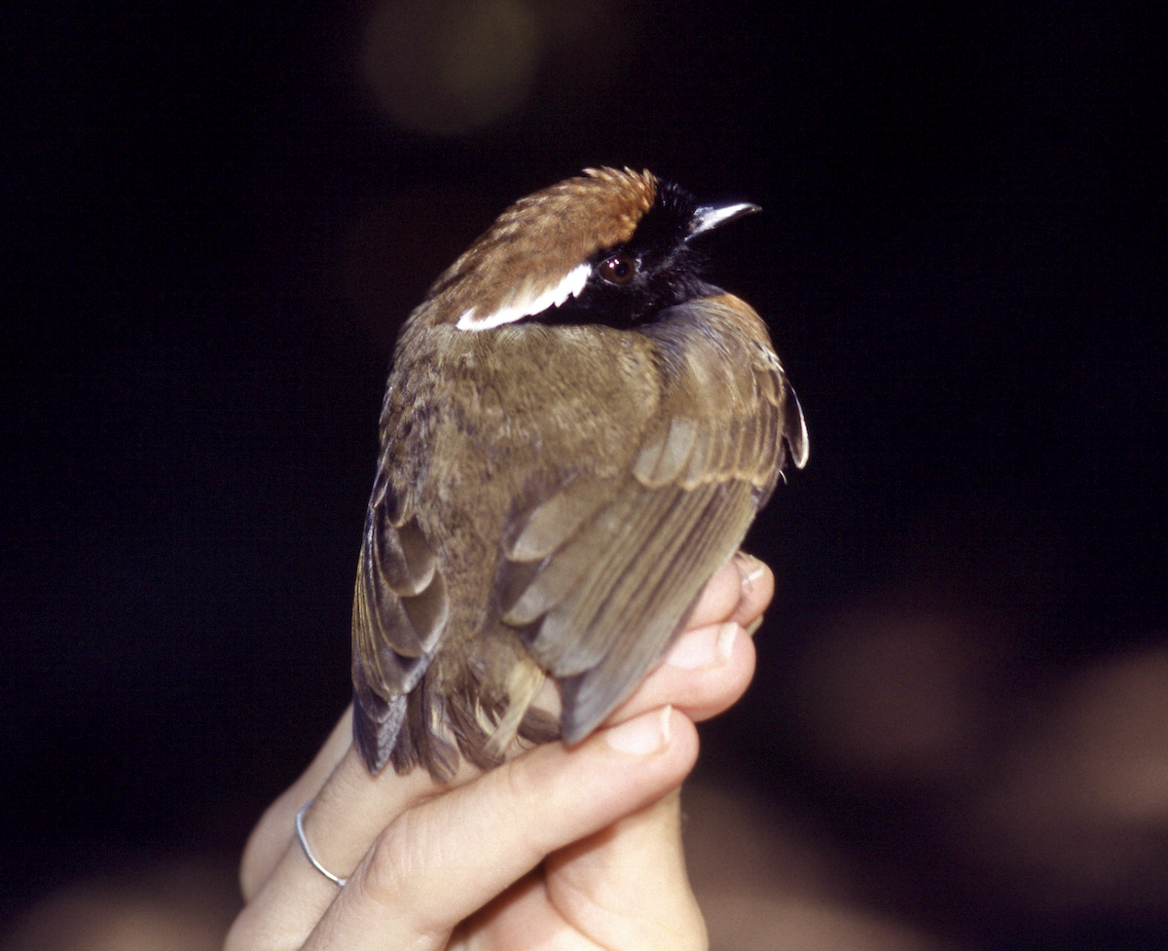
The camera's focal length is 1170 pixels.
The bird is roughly 5.4 cm across.
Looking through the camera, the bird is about 15.9 cm away.
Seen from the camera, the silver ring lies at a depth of 18.9 cm.
